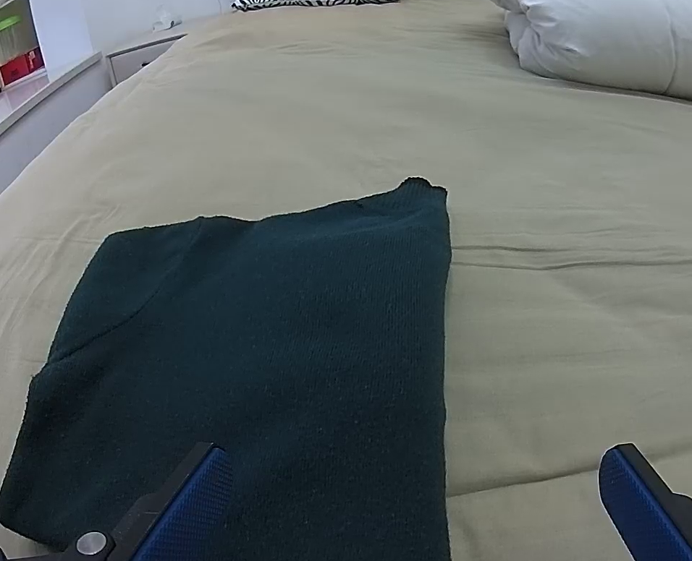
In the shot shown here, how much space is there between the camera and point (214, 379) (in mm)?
229

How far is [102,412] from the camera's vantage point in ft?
0.717

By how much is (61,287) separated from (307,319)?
21.4 cm

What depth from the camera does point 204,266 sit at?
0.980ft

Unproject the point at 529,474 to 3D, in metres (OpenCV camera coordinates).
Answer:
(0.083, 0.089, 0.184)

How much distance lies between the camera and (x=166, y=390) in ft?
0.744

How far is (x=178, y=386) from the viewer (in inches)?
8.96

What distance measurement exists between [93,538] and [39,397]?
0.213m

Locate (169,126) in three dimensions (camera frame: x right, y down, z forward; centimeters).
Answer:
(-22.5, -19.5, 52.1)

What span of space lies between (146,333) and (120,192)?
219mm

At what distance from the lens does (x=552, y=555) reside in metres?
0.155

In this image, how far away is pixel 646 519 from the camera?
0.070m

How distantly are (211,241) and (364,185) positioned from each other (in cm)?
13.0

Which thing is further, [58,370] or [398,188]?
[398,188]

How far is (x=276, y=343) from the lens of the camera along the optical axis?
0.801 ft

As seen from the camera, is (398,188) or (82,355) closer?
(82,355)

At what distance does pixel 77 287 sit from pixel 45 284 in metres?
0.054

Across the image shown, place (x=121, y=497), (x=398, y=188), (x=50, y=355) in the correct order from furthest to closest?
(x=398, y=188) → (x=50, y=355) → (x=121, y=497)

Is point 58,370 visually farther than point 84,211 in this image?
No

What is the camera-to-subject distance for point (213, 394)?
0.729 ft

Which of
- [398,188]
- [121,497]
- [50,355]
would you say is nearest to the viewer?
[121,497]

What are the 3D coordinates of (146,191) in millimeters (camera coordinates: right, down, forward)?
(-191, -87, 401)

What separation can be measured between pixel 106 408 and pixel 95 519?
64 mm
